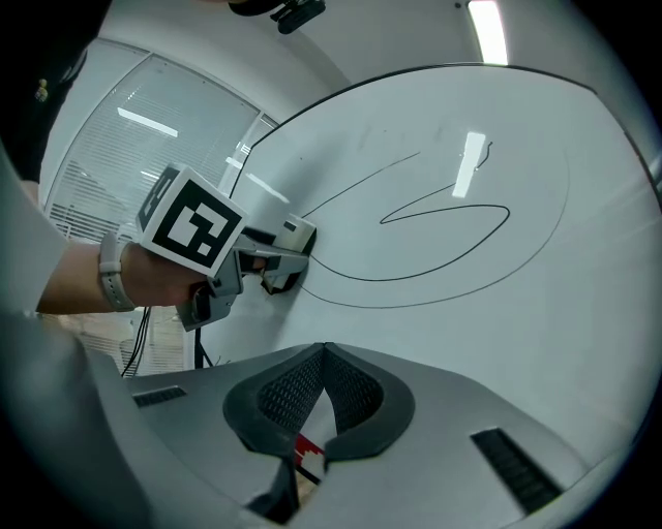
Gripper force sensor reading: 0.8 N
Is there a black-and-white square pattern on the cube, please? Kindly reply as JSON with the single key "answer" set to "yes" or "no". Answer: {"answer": "yes"}
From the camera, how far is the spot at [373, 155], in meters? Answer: 0.21m
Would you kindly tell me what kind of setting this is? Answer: An indoor room, such as an office or lab
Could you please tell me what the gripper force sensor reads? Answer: 0.8 N
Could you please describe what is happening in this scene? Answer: A person wearing a light wristband is holding a grey handheld device with a black-and-white marker cube on it against a large whiteboard. Dark curved lines are drawn on the board, and a window with blinds is visible to the left. A gripper with dark, textured fingers is in the foreground.
